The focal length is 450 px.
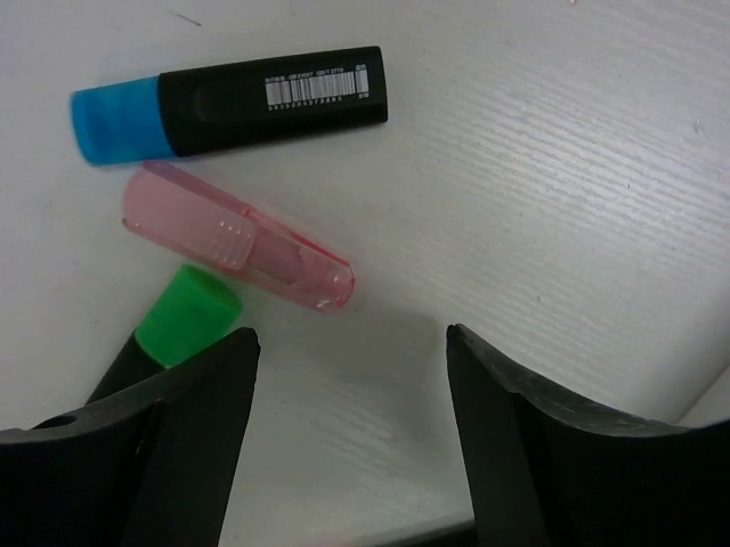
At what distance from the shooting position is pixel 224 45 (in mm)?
153

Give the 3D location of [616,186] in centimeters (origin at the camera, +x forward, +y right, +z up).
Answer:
(14.9, 8.3, 3.0)

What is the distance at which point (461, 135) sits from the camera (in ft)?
0.496

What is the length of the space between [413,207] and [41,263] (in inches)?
5.64

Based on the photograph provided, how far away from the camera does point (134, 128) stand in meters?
0.145

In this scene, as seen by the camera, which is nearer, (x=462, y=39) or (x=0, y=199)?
(x=462, y=39)

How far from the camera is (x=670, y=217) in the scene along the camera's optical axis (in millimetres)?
149

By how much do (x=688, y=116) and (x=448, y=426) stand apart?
0.132 metres

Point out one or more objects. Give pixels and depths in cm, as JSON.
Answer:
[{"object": "blue-capped black marker", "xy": [228, 103], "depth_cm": 14.2}, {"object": "green-capped marker", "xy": [183, 325], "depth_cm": 15.5}]

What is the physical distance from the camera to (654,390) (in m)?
0.158

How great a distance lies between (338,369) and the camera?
167 mm

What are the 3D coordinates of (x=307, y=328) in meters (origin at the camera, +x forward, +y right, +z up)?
(0.166, -0.022, -0.019)

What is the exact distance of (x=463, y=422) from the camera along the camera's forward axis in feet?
0.409

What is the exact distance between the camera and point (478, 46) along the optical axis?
14.6 centimetres

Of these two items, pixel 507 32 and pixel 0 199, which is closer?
pixel 507 32

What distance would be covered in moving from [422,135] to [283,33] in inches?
2.29
